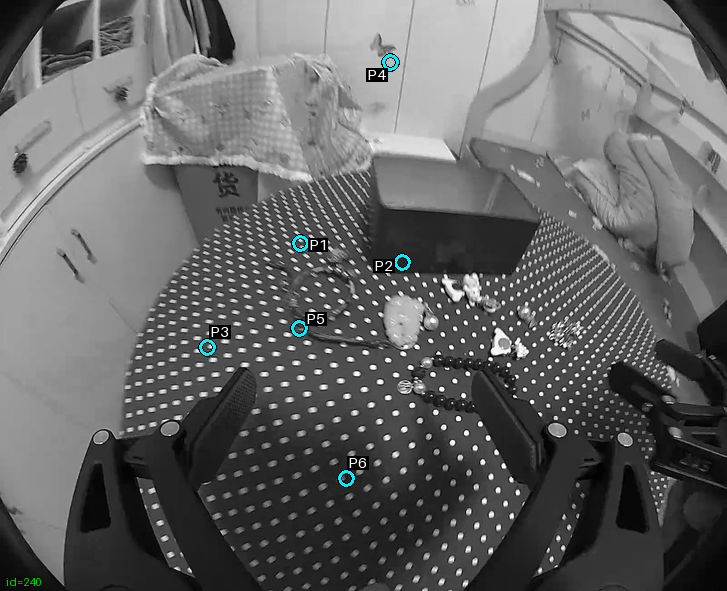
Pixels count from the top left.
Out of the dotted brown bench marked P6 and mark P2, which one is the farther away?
mark P2
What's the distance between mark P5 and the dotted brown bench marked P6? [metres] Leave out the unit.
0.110
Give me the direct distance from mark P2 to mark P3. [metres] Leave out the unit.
0.170
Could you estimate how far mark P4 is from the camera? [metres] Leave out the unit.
1.004
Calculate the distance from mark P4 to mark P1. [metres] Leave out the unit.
1.323
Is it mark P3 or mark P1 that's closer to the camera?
mark P3
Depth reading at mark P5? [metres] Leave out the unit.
0.200
